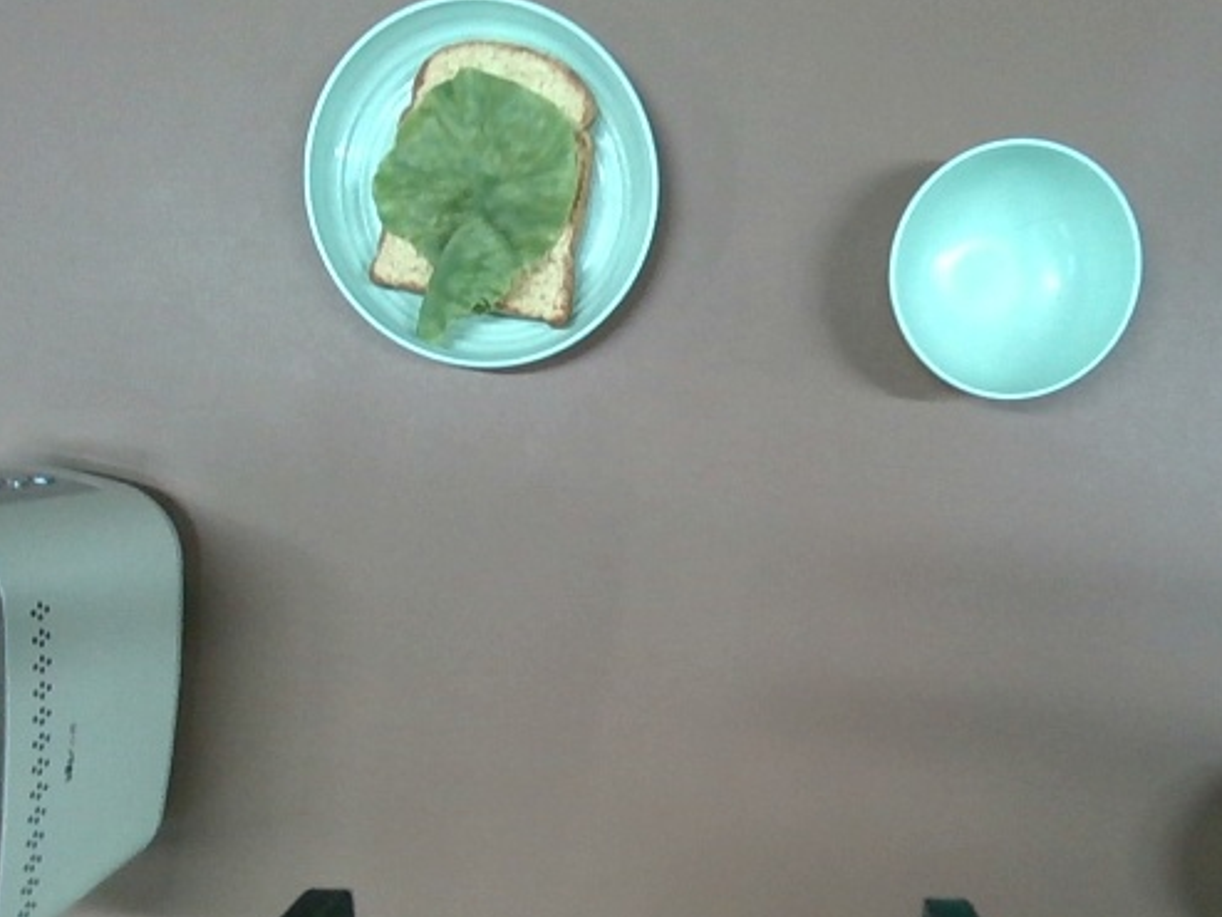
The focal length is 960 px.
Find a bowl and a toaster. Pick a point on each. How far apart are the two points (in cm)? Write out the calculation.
Bowl: at (1019, 249), depth ≈ 55.1 cm
Toaster: at (38, 576), depth ≈ 45.6 cm
Offset across the image ≈ 53.6 cm
Depth offset = 55.1 - 45.6 = 9.5 cm
Total distance = √(offset across the image² + depth offset²) = √(53.6² + 9.5²) = 54.4 cm
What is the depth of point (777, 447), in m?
0.584
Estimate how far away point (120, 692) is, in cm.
53.0
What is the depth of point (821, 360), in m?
0.575
